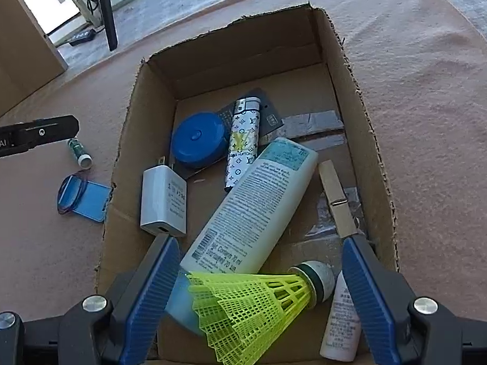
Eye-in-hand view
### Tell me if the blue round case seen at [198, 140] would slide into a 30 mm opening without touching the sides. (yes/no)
No

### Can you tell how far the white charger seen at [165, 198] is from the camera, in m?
0.227

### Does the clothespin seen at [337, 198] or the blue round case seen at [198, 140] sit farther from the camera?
blue round case

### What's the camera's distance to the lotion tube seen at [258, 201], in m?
0.203

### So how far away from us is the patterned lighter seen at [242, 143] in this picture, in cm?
25.3

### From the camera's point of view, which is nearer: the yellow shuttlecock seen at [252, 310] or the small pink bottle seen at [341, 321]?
yellow shuttlecock

